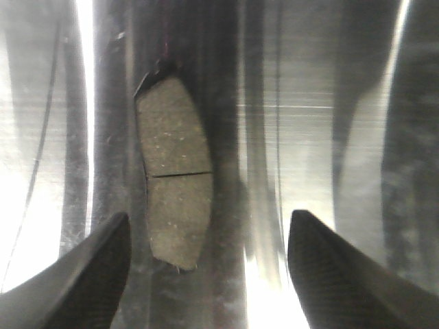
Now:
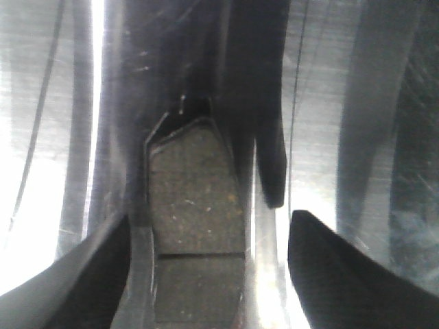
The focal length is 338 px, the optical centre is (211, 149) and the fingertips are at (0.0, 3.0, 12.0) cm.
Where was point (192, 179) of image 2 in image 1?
[168, 116]
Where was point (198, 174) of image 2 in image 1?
[171, 112]
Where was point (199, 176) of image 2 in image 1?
[173, 114]
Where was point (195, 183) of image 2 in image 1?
[171, 119]
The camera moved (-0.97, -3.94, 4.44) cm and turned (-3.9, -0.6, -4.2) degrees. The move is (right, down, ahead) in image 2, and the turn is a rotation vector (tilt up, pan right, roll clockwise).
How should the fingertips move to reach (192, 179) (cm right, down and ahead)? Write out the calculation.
Match in image 1: (168, 116)
Lens distortion: small
With the camera's turn undone = (168, 116) rotated by (3.9, 0.6, 4.2) degrees = (175, 90)
Parallax in y = 90 − 179 = -89 px
Pixels from centre = 90 − 149 = -59 px
Depth = (focal length × move down − pixels from centre × move ahead) ÷ parallax = (338 × (-3.94) − (-59) × 4.44) ÷ (-89) = (-1331.72 − (-261.96)) ÷ (-89) = -1069.76 ÷ (-89) = 12.0 cm
Right of the camera = (x − centre x) × depth ÷ focal length = (192 − 211) × 12.0 ÷ 338 = -0.7 cm
Down from the camera = (y − centre y) × depth ÷ focal length = (179 − 149) × 12.0 ÷ 338 = 1.1 cm
Offset = (right, down, depth) − fingertips = (-0.7, 1.1, 12.0) − (0.0, 3.0, 12.0) = (-0.7, -1.9, 0.0) cm
If I closed now, would that point be between the fingertips? maybe
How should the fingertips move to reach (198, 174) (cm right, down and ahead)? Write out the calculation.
Match in image 1: (171, 112)
Lens distortion: small
With the camera's turn undone = (171, 112) rotated by (3.9, 0.6, 4.2) degrees = (178, 86)
Parallax in y = 86 − 174 = -88 px
Pixels from centre = 86 − 149 = -63 px
Depth = (focal length × move down − pixels from centre × move ahead) ÷ parallax = (338 × (-3.94) − (-63) × 4.44) ÷ (-88) = (-1331.72 − (-279.72)) ÷ (-88) = -1052 ÷ (-88) = 12.0 cm
Right of the camera = (x − centre x) × depth ÷ focal length = (198 − 211) × 12.0 ÷ 338 = -0.5 cm
Down from the camera = (y − centre y) × depth ÷ focal length = (174 − 149) × 12.0 ÷ 338 = 0.9 cm
Offset = (right, down, depth) − fingertips = (-0.5, 0.9, 12.0) − (0.0, 3.0, 12.0) = (-0.5, -2.1, 0.0) cm
If I closed now, would that point be between the fingertips? no
